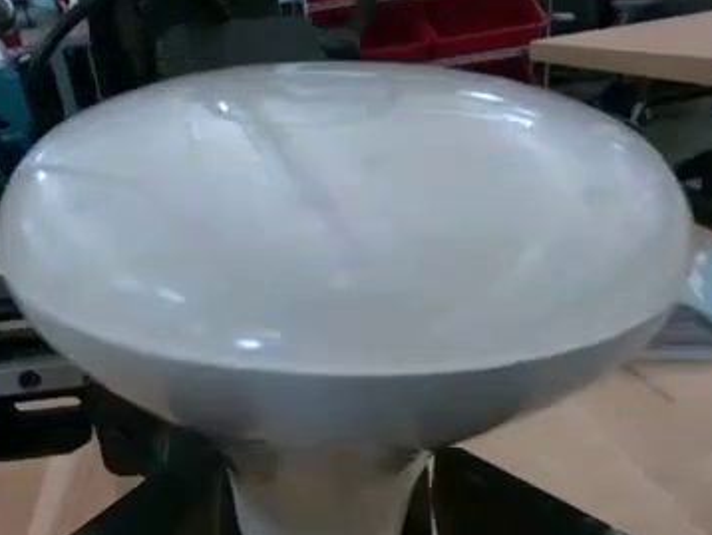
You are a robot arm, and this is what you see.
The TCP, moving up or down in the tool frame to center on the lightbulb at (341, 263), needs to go 0.040 m up.
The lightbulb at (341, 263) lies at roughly 0.072 m from the camera.
